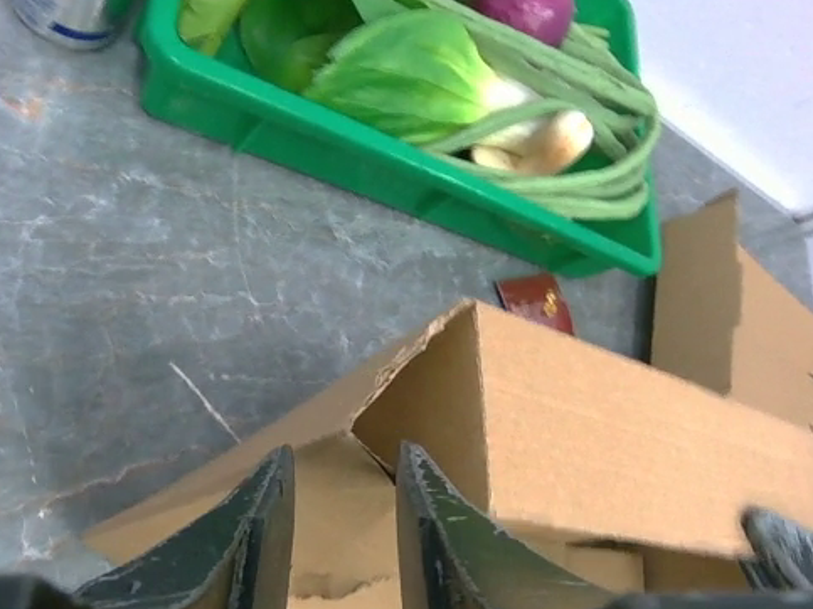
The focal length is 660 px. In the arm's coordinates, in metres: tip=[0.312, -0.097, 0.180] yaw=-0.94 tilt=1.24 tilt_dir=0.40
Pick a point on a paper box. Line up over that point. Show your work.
Paper box: at (586, 446)
Where the gripper would land: (126, 524)
Error right in the picture ≈ 0.081 m
Error up in the picture ≈ 0.013 m
Picture right, in the arm's axes = (cos(yaw), sin(yaw)) = (cos(-0.94), sin(-0.94)) = (0.590, -0.808)
Picture up, in the arm's axes = (-sin(yaw), cos(yaw)) = (0.808, 0.590)
Move = error right × picture right + error up × picture up = 0.081 × (0.590, -0.808) + 0.013 × (0.808, 0.590) = (0.058, -0.058) m
New position = tip + move = (0.312, -0.097) + (0.058, -0.058) = (0.370, -0.155) m
Length of the move = √(0.058² + (-0.058)²) = 0.082 m
Lined up already (within 0.02 m)? 0.082 ≥ 0.02, so no
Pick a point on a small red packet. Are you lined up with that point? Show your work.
Small red packet: at (534, 298)
Where the gripper would land: (126, 524)
Error right in the picture ≈ 0.269 m
Error up in the picture ≈ 0.170 m
Picture right, in the arm's axes = (cos(yaw), sin(yaw)) = (cos(-0.94), sin(-0.94)) = (0.590, -0.808)
Picture up, in the arm's axes = (-sin(yaw), cos(yaw)) = (0.808, 0.590)
Move = error right × picture right + error up × picture up = 0.269 × (0.590, -0.808) + 0.170 × (0.808, 0.590) = (0.296, -0.117) m
New position = tip + move = (0.312, -0.097) + (0.296, -0.117) = (0.608, -0.214) m
Length of the move = √(0.296² + (-0.117)²) = 0.318 m
Lined up (within 0.02 m)? 0.318 ≥ 0.02, so no
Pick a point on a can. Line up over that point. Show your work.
Can: at (78, 12)
Where the gripper would land: (126, 524)
Error right in the picture ≈ -0.053 m
Error up in the picture ≈ 0.221 m
Picture right, in the arm's axes = (cos(yaw), sin(yaw)) = (cos(-0.94), sin(-0.94)) = (0.590, -0.808)
Picture up, in the arm's axes = (-sin(yaw), cos(yaw)) = (0.808, 0.590)
Move = error right × picture right + error up × picture up = -0.053 × (0.590, -0.808) + 0.221 × (0.808, 0.590) = (0.147, 0.173) m
New position = tip + move = (0.312, -0.097) + (0.147, 0.173) = (0.459, 0.076) m
Length of the move = √(0.147² + 0.173²) = 0.227 m
Lined up already (within 0.02 m)? 0.227 ≥ 0.02, so no
